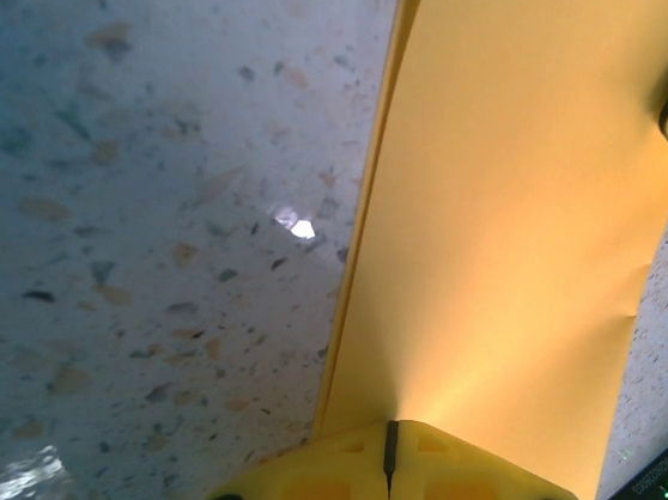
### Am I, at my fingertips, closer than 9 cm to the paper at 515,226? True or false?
True.

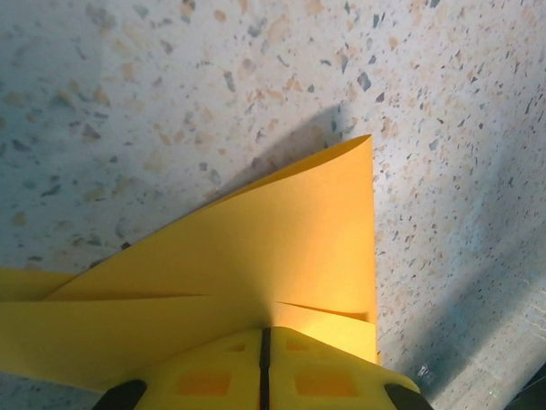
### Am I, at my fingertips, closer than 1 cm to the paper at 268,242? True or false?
False.

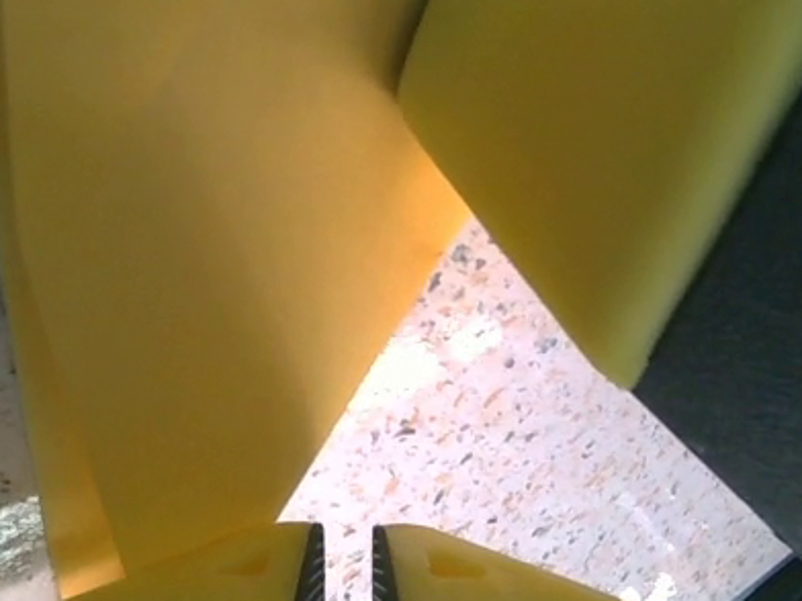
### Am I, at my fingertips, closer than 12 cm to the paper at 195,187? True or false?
True.

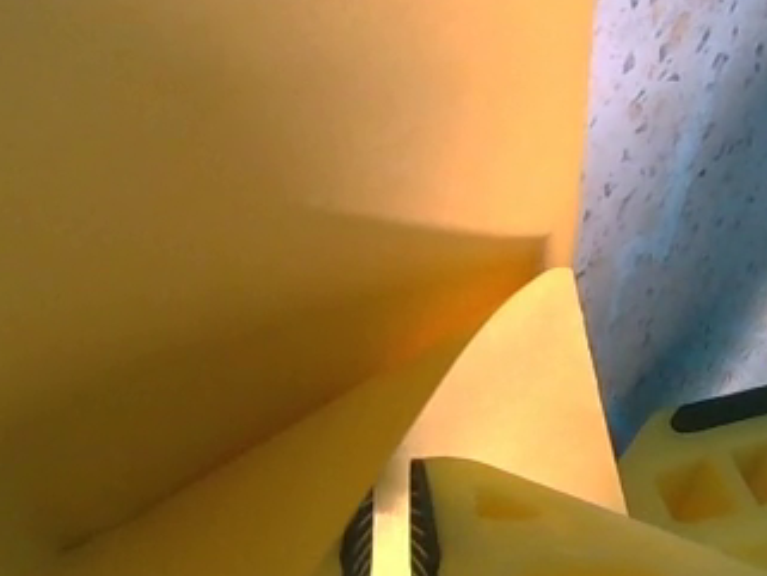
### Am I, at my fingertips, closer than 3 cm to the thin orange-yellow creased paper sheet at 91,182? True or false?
False.

